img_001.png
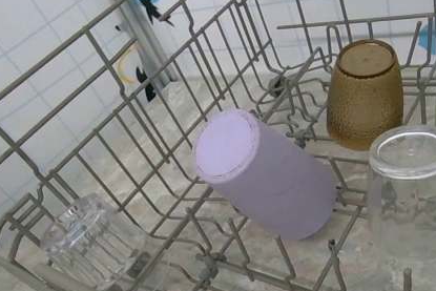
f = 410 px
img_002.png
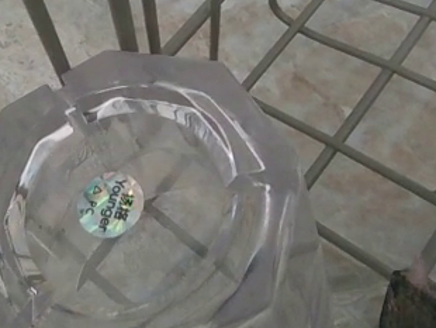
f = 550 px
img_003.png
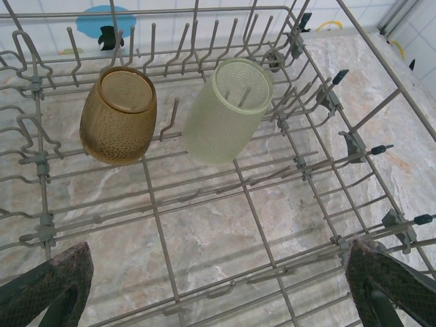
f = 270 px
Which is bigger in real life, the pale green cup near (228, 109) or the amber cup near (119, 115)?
pale green cup
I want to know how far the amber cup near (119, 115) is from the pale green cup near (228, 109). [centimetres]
9.2
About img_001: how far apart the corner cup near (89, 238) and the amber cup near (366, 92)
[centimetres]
26.5
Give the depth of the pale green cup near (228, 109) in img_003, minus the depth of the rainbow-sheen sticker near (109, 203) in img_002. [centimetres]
12.7
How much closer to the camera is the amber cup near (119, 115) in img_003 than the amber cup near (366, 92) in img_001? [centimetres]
12.5
